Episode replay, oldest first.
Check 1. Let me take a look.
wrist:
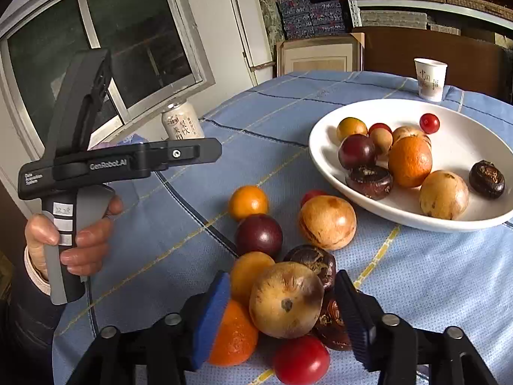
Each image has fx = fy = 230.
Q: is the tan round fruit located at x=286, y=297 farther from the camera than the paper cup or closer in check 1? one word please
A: Closer
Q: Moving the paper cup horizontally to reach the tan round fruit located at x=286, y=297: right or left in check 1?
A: Left
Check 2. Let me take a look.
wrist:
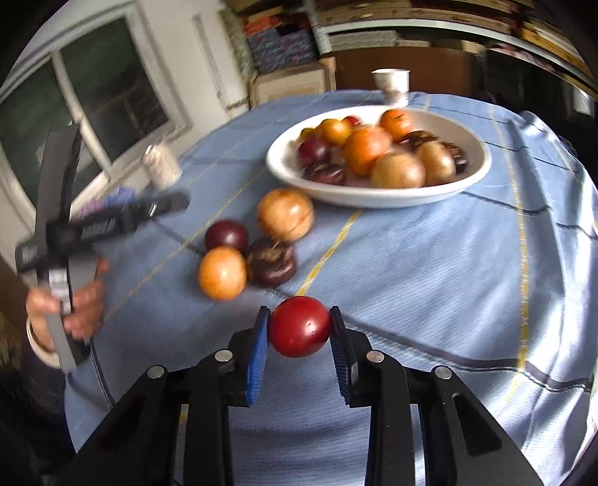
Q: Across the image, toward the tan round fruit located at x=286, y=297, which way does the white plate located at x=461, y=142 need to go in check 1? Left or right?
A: Left
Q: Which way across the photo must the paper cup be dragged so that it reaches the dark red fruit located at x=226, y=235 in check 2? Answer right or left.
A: Left
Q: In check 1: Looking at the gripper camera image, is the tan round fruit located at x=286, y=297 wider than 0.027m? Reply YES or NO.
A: YES
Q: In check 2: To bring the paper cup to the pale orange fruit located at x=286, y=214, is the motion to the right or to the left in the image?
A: Left
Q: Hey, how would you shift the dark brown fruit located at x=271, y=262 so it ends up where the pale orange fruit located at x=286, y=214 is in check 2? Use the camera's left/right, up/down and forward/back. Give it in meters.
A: Right: 0.010m, up: 0.035m, forward: 0.007m
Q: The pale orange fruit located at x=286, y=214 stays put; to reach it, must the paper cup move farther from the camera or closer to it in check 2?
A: Closer
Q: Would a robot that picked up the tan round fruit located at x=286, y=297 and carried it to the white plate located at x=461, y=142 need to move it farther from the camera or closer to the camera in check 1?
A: Farther
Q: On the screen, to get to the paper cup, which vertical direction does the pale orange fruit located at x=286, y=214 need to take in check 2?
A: Up
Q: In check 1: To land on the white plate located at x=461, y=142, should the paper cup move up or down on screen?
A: Down
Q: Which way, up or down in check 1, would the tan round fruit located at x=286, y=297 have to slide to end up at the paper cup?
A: Up
